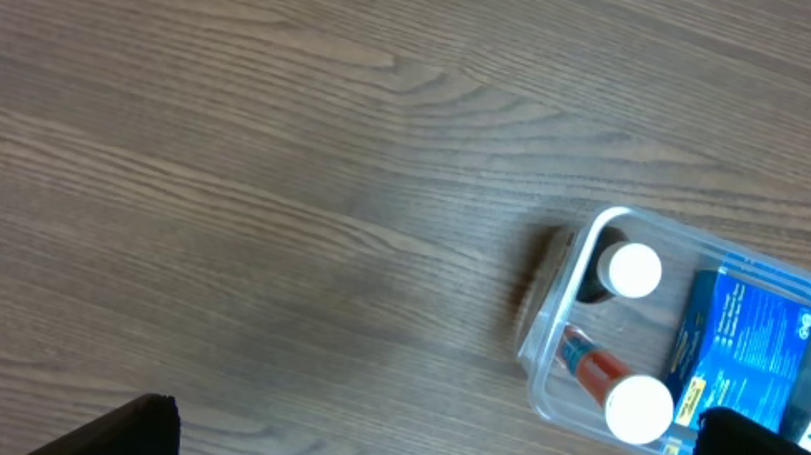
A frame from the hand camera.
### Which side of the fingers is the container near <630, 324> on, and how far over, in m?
right: 0.148 metres

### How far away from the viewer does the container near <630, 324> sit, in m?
0.410 metres

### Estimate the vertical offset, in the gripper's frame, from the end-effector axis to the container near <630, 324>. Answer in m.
down: 0.169 metres

